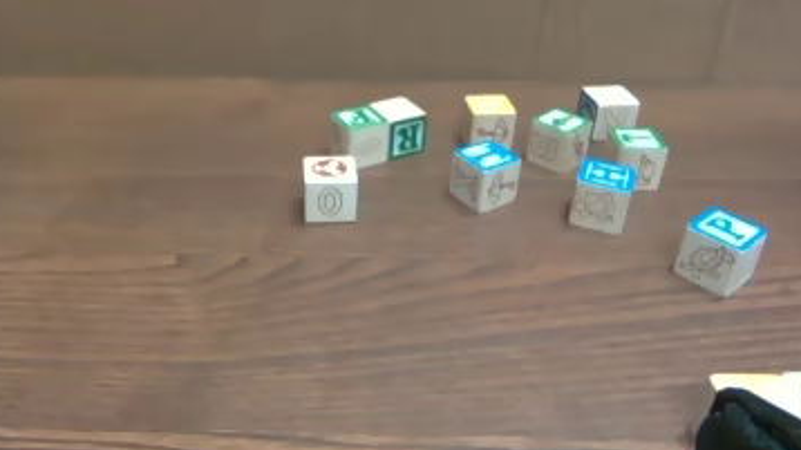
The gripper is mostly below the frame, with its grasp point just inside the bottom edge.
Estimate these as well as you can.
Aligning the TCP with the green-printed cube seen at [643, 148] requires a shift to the right.
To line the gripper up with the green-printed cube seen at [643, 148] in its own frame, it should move 0.207 meters right and 0.112 meters down.
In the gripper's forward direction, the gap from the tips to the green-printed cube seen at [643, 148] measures 0.339 meters.
